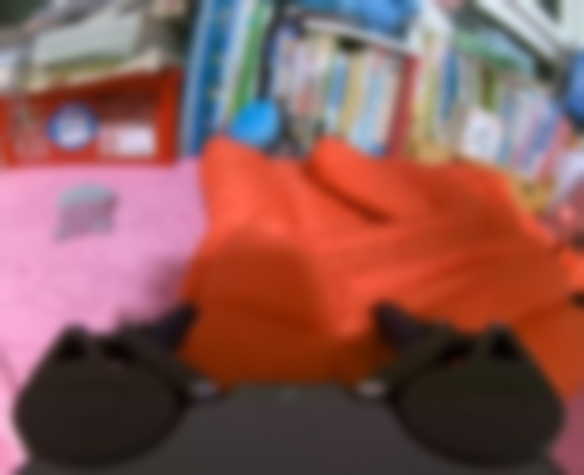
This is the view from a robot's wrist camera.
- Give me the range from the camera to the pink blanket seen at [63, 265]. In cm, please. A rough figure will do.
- I'd estimate 17 cm.
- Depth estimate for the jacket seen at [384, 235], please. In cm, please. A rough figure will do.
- The jacket seen at [384, 235] sits about 16 cm away.
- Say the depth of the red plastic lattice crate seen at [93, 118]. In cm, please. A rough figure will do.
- Estimated at 31 cm.
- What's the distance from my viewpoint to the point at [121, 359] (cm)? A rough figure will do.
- About 8 cm from the camera.
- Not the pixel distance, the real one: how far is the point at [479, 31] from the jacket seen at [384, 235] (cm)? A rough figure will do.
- They're about 64 cm apart.
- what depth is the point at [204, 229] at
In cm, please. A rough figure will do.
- I'd say 24 cm.
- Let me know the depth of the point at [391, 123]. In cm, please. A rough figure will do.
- 42 cm from the camera.
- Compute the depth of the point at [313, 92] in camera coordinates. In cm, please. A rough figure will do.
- It's about 39 cm away.
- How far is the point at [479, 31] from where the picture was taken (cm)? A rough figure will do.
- Roughly 39 cm.
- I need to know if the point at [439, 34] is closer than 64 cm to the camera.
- yes
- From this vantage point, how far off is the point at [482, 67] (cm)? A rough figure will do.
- It's roughly 40 cm from the lens.
